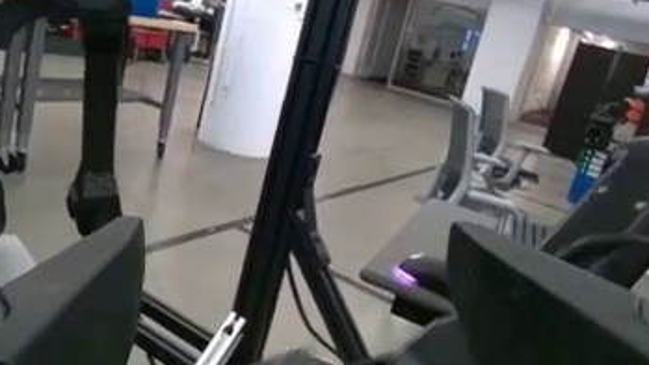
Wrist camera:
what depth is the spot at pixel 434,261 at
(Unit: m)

It's about 0.98 meters away.

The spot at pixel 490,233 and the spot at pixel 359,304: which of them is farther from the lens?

The farther one is the spot at pixel 359,304.

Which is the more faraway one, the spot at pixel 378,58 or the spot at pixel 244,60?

The spot at pixel 378,58 is further away.

